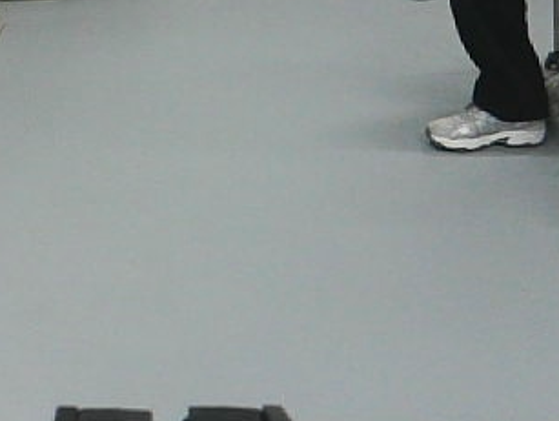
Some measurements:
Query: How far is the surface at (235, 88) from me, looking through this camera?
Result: 2630 mm
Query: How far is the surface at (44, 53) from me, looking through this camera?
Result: 2831 mm
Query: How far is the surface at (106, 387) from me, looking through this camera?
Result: 1464 mm
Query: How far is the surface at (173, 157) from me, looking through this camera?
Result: 2226 mm
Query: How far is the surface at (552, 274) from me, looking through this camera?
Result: 1847 mm
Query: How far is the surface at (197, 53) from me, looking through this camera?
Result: 2876 mm
